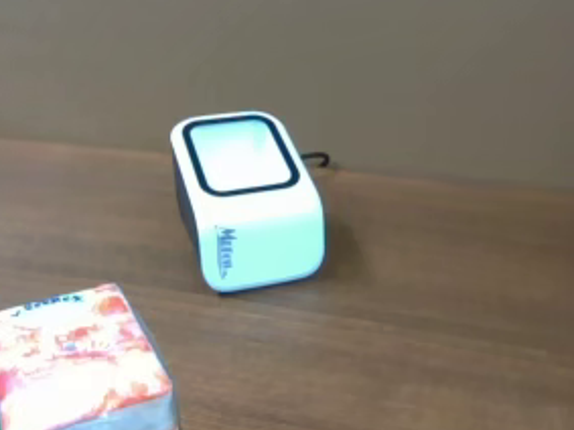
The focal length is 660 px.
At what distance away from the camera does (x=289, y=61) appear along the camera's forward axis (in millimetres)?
601

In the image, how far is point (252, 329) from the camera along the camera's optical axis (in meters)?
0.419

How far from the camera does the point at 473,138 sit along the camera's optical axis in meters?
0.599

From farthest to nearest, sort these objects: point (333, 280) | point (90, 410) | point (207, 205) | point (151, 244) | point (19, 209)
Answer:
point (19, 209) → point (151, 244) → point (333, 280) → point (207, 205) → point (90, 410)

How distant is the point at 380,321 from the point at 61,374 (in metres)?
0.251

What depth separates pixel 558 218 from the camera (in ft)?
1.816

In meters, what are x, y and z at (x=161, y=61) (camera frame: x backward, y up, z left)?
(-0.628, 0.148, 0.121)

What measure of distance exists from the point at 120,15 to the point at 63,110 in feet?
0.415

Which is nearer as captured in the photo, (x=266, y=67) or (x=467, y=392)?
(x=467, y=392)

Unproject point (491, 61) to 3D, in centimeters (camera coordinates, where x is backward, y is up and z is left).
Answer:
(-56.3, 13.2, -17.6)

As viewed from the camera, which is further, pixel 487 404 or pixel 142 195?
pixel 142 195

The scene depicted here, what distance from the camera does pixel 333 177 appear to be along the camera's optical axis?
623mm

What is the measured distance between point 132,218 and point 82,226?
41 millimetres

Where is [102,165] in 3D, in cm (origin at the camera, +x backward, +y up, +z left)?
(-64.2, 4.9, 18.1)

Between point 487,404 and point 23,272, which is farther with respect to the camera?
point 23,272

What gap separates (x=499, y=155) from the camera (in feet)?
1.972

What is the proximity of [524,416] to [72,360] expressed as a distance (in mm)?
247

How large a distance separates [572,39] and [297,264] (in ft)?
0.992

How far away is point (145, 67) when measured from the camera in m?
0.635

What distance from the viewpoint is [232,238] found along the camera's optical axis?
1.432ft

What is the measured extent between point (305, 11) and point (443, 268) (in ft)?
0.844

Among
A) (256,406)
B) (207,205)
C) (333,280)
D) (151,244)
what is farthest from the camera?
(151,244)

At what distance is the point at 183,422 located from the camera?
1.140ft
